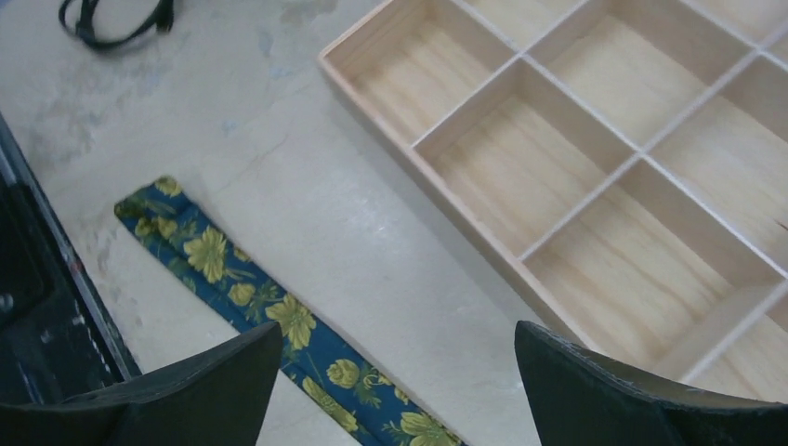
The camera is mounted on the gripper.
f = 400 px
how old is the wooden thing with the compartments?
i can't tell its age from a photo.

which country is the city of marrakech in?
morocco

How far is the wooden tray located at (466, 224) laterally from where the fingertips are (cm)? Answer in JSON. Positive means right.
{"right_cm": 4.9}

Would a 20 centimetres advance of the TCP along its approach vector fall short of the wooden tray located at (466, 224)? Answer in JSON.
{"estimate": false}

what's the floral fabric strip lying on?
a pale grey surface

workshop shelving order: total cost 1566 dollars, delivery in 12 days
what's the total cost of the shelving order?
1566 dollars

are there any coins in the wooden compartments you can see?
no, they look empty

